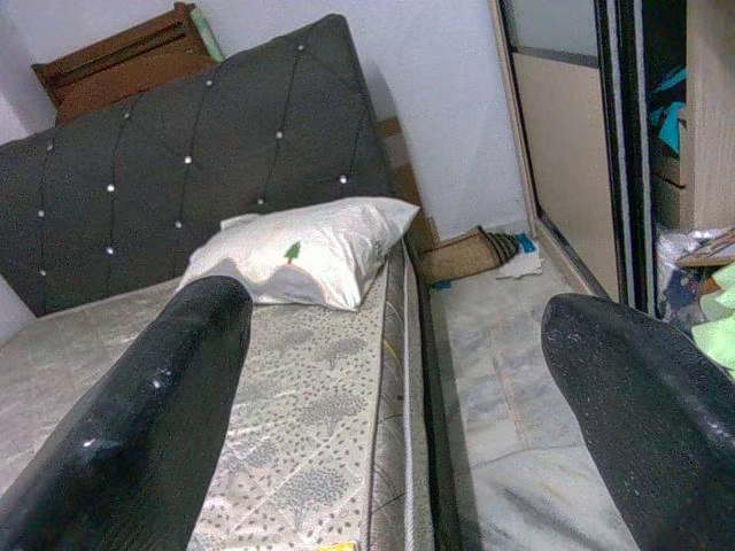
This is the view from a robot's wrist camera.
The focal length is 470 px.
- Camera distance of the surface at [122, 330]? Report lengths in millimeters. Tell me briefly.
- From the viewpoint of this photo, the surface at [122, 330] is 1321 millimeters away.
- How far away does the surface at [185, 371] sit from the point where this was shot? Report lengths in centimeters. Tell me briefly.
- The camera sees the surface at [185, 371] at a depth of 7 centimeters.
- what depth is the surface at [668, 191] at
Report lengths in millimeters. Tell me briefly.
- The depth of the surface at [668, 191] is 980 millimeters.
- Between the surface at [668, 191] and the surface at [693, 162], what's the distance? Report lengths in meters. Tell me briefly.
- The Euclidean distance from the surface at [668, 191] to the surface at [693, 162] measures 0.10 meters.
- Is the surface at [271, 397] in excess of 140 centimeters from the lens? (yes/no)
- no
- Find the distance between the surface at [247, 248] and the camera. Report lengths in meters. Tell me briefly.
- Seen from the camera, the surface at [247, 248] lies at a depth of 1.12 meters.
